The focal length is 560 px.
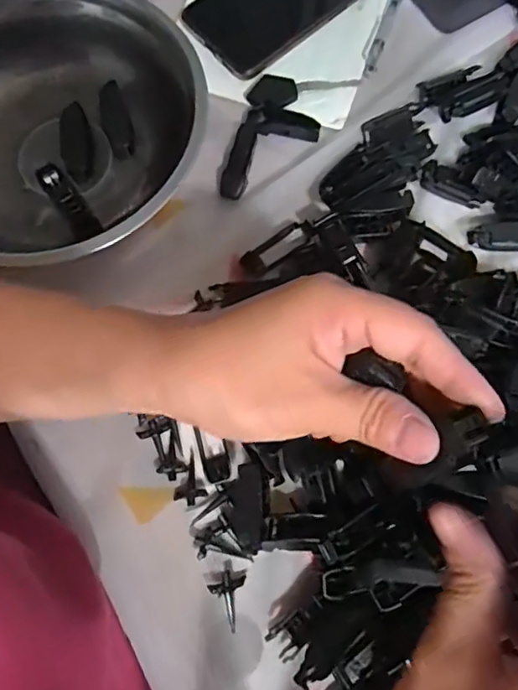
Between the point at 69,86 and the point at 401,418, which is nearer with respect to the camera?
the point at 401,418

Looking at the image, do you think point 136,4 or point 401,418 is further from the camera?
point 136,4

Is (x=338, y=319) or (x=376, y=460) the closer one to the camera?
(x=338, y=319)

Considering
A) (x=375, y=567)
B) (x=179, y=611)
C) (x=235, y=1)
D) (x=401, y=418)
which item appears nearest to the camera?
(x=401, y=418)

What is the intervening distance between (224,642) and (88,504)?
11.0cm

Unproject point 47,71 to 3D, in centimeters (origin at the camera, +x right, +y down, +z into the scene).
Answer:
(-14.9, -19.3, 38.9)

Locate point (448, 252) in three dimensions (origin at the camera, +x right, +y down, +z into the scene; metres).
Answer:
(0.129, -0.063, 0.371)

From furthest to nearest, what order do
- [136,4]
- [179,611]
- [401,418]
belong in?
[136,4] → [179,611] → [401,418]

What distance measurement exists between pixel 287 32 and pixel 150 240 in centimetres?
19.0

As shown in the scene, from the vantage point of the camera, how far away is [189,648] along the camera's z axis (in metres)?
0.322

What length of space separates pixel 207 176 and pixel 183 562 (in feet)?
0.822

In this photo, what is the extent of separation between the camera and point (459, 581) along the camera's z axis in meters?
0.181

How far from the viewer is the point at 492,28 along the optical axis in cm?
41.0

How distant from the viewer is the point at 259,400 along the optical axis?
0.197 meters

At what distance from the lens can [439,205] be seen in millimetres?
384

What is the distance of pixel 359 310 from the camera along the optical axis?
19.6 centimetres

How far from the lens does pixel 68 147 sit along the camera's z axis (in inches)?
15.31

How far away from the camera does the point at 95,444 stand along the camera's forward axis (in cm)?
33.9

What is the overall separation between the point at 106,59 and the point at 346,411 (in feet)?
1.060

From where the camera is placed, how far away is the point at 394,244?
1.200 feet

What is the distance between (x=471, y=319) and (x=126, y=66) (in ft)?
0.955

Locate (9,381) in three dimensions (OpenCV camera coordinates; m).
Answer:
(-0.103, 0.015, 0.237)

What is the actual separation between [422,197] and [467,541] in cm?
26.6
